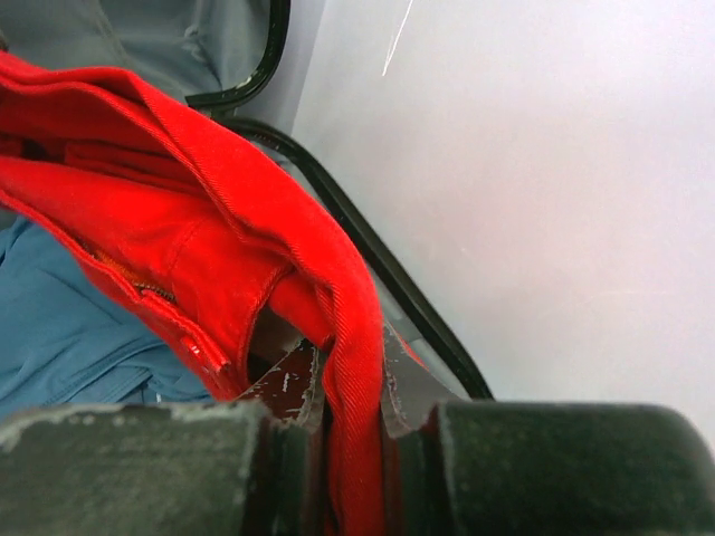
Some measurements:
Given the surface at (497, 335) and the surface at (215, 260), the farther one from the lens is the surface at (497, 335).
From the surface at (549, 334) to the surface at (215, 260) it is 0.29m.
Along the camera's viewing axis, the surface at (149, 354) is 0.30m out.
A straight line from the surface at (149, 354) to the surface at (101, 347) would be 0.03m long.
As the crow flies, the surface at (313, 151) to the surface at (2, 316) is 0.32m.
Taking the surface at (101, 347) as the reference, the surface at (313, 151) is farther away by 0.20m.
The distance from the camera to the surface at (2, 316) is 0.30m.
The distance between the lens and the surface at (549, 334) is 0.34m.
